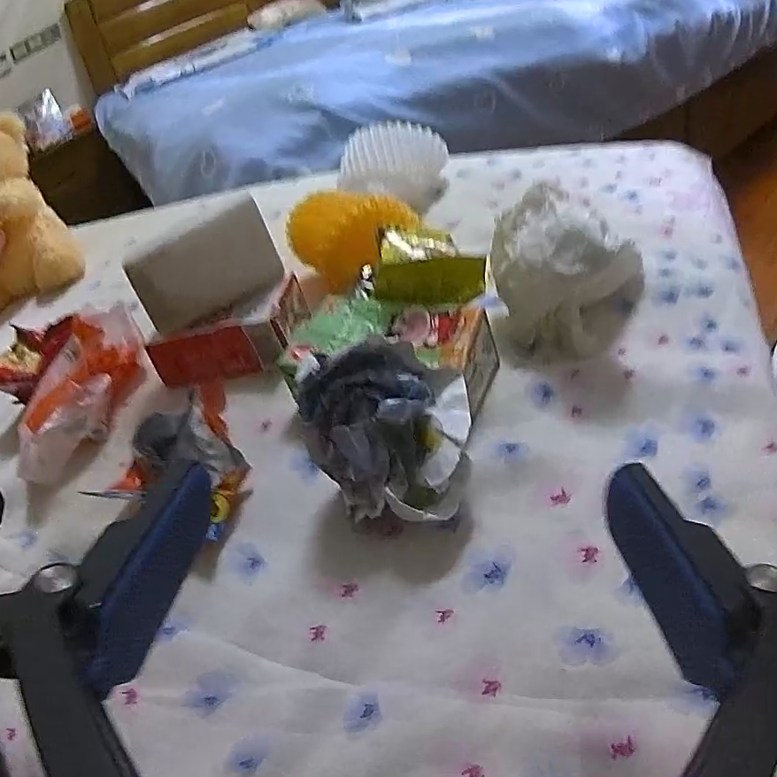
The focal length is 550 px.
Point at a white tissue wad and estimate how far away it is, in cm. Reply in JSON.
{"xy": [563, 266], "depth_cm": 21.0}
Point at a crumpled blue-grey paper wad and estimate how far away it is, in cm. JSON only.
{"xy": [387, 435], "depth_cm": 17.7}
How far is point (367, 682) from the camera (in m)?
0.14
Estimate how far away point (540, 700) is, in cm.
12.5
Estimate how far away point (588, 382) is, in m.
0.22
